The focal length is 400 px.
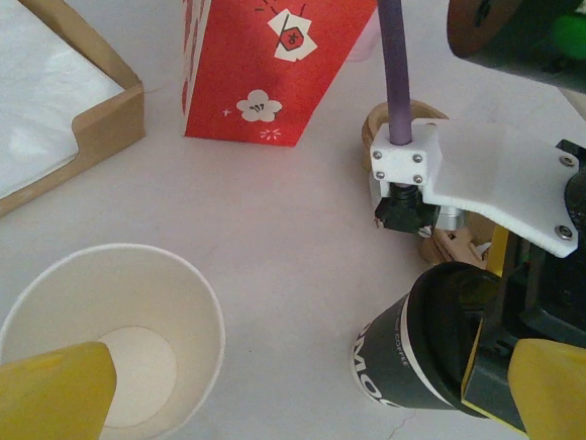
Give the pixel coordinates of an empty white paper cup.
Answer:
(112, 345)

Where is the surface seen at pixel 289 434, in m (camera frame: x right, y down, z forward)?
(-0.002, 0.146, 0.272)

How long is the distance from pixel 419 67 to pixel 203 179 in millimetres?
362

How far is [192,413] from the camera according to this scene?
0.163m

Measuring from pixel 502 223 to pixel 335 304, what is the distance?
0.676ft

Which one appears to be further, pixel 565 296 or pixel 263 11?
pixel 263 11

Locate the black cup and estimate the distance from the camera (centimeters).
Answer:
[415,360], 21.3 centimeters

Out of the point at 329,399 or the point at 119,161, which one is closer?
the point at 329,399

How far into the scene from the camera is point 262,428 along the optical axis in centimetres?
26.8

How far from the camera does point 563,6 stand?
6.8cm

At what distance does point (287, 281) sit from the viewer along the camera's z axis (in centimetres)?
32.5

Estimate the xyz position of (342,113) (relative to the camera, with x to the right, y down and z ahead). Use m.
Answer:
(0.055, -0.118, 0.439)

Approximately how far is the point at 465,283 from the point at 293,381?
0.142m

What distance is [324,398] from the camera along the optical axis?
11.43 inches

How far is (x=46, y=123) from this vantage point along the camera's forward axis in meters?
0.300

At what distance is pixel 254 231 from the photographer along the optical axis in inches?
13.25

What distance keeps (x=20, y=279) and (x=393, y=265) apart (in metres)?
0.290

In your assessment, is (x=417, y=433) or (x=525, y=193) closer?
(x=525, y=193)

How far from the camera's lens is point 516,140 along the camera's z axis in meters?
0.159
